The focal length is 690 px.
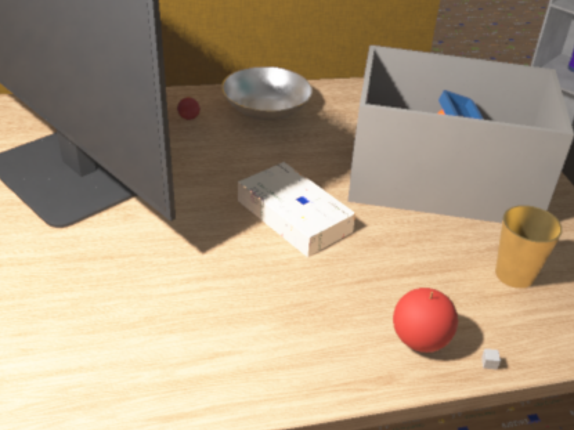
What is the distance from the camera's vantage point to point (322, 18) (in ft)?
5.238

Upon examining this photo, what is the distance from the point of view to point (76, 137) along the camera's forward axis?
1.002m

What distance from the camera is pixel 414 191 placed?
3.430 ft

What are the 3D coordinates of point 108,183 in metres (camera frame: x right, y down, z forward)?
(-0.269, -0.048, 1.072)

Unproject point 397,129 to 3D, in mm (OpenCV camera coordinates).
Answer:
(158, -122, 985)

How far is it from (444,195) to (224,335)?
1.331ft

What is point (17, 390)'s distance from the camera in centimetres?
78.4

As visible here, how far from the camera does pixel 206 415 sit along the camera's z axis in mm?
766

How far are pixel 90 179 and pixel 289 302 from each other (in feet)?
1.266

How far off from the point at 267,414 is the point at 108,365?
0.643 feet

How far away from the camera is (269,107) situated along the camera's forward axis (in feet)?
4.213

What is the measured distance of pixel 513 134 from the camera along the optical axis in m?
0.958

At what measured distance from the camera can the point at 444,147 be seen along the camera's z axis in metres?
0.989

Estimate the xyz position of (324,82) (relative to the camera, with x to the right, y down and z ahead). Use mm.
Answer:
(75, -263, 1378)

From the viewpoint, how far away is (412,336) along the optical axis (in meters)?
0.810

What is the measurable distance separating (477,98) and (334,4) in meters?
0.562
